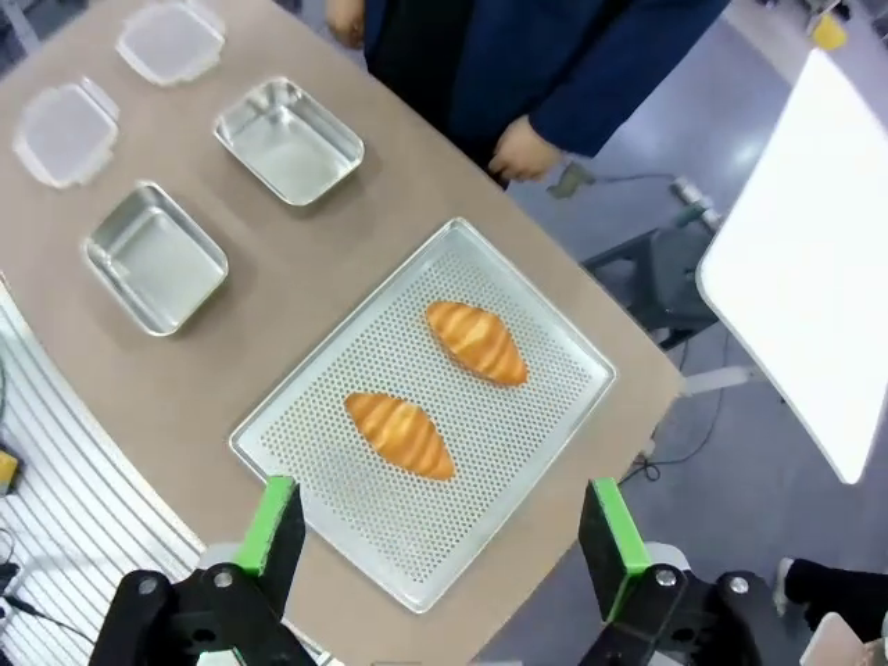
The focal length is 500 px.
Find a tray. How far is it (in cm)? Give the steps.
Location: (533, 415)
Edge pixels: (318, 533), (546, 300)
Span in pixels = sqrt((546 - 318)^2 + (533 - 300)^2) = 326 px
Physical span: about 41.0 cm
Depth = focal length * physical span / span in pixels = 500 * 41.0 / 326 = 62.9 cm
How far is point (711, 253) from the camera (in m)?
0.75
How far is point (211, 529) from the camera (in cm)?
51.7
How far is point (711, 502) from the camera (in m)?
1.62
